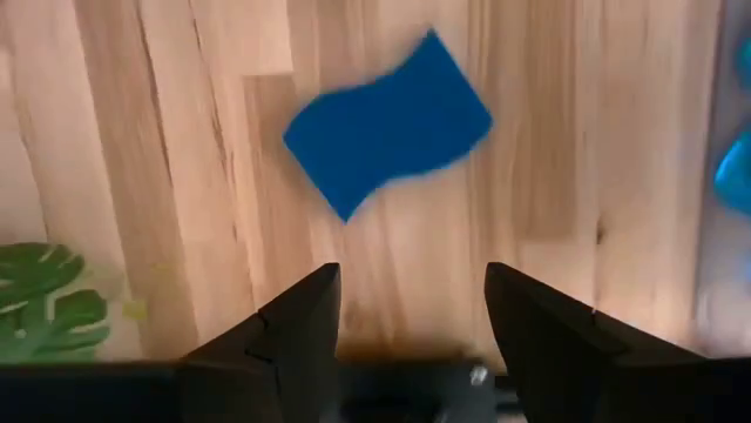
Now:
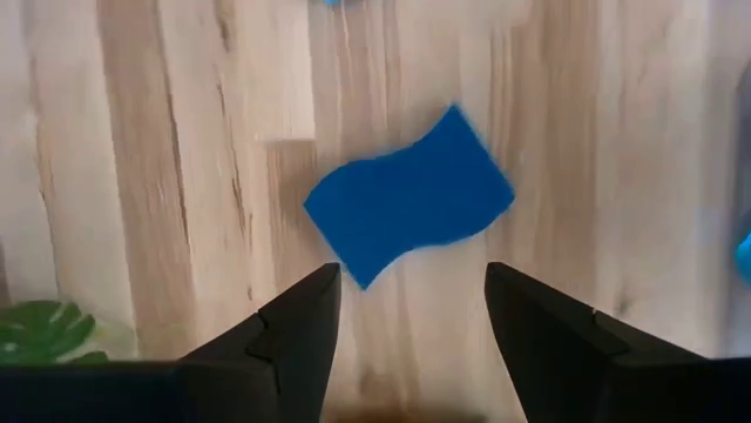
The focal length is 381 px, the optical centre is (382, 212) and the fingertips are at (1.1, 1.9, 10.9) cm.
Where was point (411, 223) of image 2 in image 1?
[389, 151]
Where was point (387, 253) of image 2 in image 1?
[366, 183]
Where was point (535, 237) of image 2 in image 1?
[514, 163]
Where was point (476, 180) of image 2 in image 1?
[454, 106]
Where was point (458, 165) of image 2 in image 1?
[435, 91]
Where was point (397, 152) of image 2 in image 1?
[376, 81]
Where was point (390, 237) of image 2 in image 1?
[368, 167]
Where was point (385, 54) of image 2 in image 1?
out of view
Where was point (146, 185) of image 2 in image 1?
[126, 126]
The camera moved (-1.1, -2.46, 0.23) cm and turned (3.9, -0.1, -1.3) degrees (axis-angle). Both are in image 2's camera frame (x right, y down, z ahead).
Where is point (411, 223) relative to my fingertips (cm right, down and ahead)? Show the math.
In image 1: (389, 151)
Lens distortion: small
Corrected for the turn = (389, 151) rotated by (-3.9, 0.1, 1.3) degrees = (391, 178)
Shift in y = 178 − 223 = -45 px
Pixels from centre = 178 − 212 = -34 px
Depth = (focal length × move down − pixels from centre × move ahead) ÷ shift = (381 × (-2.46) − (-34) × 0.23) ÷ (-45) = (-937.26 − (-7.82)) ÷ (-45) = -929.44 ÷ (-45) = 20.7 cm
Right of the camera = (x − centre x) × depth ÷ focal length = (411 − 382) × 20.7 ÷ 381 = 1.6 cm
Down from the camera = (y − centre y) × depth ÷ focal length = (223 − 212) × 20.7 ÷ 381 = 0.6 cm
Offset = (right, down, depth) − fingertips = (1.6, 0.6, 20.7) − (1.1, 1.9, 10.9) = (0.5, -1.3, 9.8) cm
Between the fingers? no
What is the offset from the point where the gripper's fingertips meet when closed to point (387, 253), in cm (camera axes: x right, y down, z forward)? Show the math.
In image 1: (366, 183)
Lens distortion: small
Corrected for the turn = (366, 183) rotated by (-3.9, 0.1, 1.3) degrees = (367, 209)
Shift in y = 209 − 253 = -44 px
Pixels from centre = 209 − 212 = -3 px
Depth = (focal length × move down − pixels from centre × move ahead) ÷ shift = (381 × (-2.46) − (-3) × 0.23) ÷ (-44) = (-937.26 − (-0.69)) ÷ (-44) = -936.57 ÷ (-44) = 21.3 cm
Right of the camera = (x − centre x) × depth ÷ focal length = (387 − 382) × 21.3 ÷ 381 = 0.3 cm
Down from the camera = (y − centre y) × depth ÷ focal length = (253 − 212) × 21.3 ÷ 381 = 2.3 cm
Offset = (right, down, depth) − fingertips = (0.3, 2.3, 21.3) − (1.1, 1.9, 10.9) = (-0.8, 0.4, 10.4) cm
Between the fingers? no
